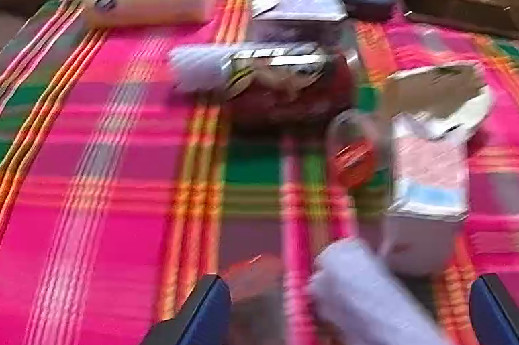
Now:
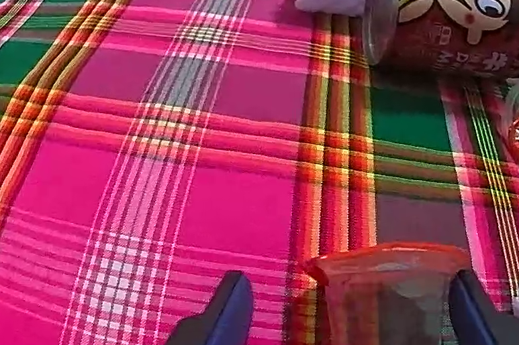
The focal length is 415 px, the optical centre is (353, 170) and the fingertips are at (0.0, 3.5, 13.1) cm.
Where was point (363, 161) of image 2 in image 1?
[215, 199]
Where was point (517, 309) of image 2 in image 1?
[310, 295]
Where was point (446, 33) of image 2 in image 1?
[269, 97]
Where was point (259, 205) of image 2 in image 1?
[143, 237]
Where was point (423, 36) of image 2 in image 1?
[252, 103]
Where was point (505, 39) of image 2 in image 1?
[318, 92]
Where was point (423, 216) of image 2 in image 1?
[252, 232]
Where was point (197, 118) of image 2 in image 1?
[108, 184]
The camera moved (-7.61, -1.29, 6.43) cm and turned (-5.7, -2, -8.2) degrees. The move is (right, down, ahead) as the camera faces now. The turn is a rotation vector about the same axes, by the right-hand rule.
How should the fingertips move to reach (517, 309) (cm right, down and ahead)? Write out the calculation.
Match in image 1: (310, 295)
Lens distortion: too large to triangulate
Estimated depth: about 12.9 cm
Right of the camera: about 5.6 cm
Down from the camera: about 4.8 cm
Offset = (right, down, depth) - fingertips = (5.6, 4.8, 12.9) - (0.0, 3.5, 13.1) = (5.6, 1.3, -0.2) cm
If I closed now, would that point be between the fingertips? no
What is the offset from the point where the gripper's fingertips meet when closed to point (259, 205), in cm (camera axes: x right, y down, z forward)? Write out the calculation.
Match in image 1: (143, 237)
Lens distortion: too large to triangulate
Estimated depth: about 14.3 cm
Right of the camera = (x - centre x) * depth / focal length = (259 - 353) * 14.3 / 415 = -3.2 cm
Down from the camera = (y - centre y) * depth / focal length = (205 - 170) * 14.3 / 415 = 1.2 cm
Offset = (right, down, depth) - fingertips = (-3.2, 1.2, 14.3) - (0.0, 3.5, 13.1) = (-3.2, -2.3, 1.2) cm
If I closed now, would that point be between the fingertips? no
